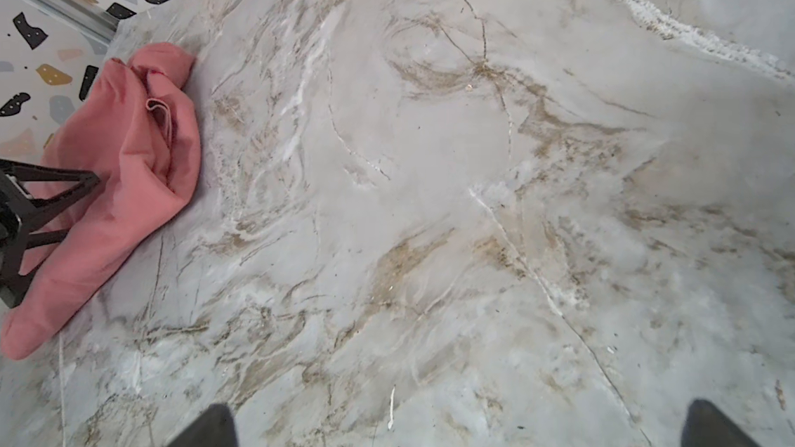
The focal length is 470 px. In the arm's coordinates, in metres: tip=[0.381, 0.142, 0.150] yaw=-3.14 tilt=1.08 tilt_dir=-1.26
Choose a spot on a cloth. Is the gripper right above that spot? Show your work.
Cloth: pixel (130, 135)
Where the gripper would land: (617, 437)
Gap right in the picture ≈ -0.363 m
Gap up in the picture ≈ 0.219 m
Picture right, in the arm's axes = (cos(yaw), sin(yaw)) = (cos(-3.14), sin(-3.14)) = (-1.000, -0.002)
Picture up, in the arm's axes = (-sin(yaw), cos(yaw)) = (0.002, -1.000)
Move = gap right * picture right + gap up * picture up = -0.363 * (-1.000, -0.002) + 0.219 * (0.002, -1.000) = (0.363, -0.218) m
New position = tip + move = (0.381, 0.142) + (0.363, -0.218) = (0.744, -0.076) m
Length of the move = sqrt(0.363^2 + (-0.218)^2) = 0.423 m
Lined up (within 0.02 m)? 0.423 >= 0.02, so no
